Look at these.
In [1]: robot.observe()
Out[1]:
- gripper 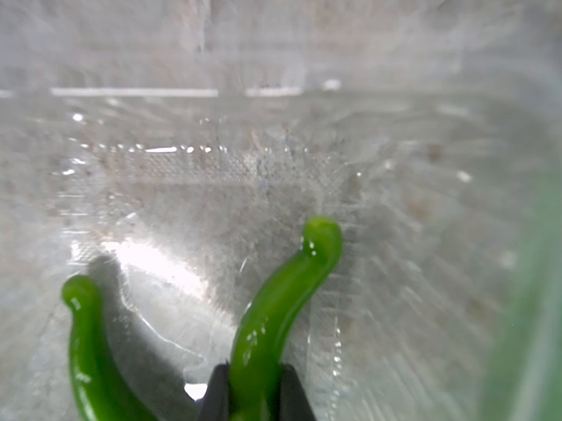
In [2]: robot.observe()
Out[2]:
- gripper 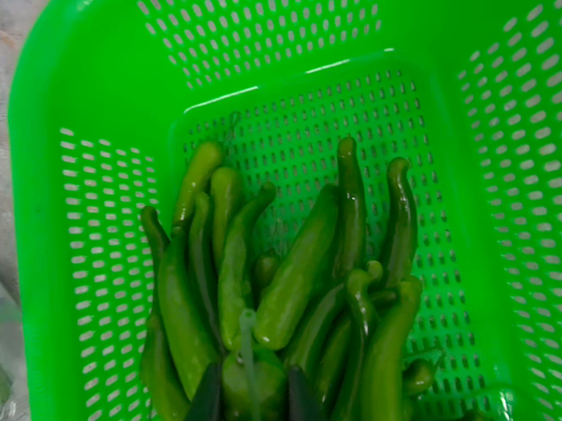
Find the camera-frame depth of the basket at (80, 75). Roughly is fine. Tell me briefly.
17 cm from the camera.
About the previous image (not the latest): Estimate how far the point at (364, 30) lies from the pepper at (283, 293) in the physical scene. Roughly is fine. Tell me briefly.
Roughly 7 cm.
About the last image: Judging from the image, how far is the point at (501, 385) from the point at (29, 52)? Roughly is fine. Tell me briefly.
Estimated: 31 cm.
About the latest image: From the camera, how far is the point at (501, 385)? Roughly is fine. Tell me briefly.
I'd estimate 19 cm.
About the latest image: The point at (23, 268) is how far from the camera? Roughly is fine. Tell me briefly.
Roughly 14 cm.
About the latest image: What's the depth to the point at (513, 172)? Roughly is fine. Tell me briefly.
Roughly 17 cm.
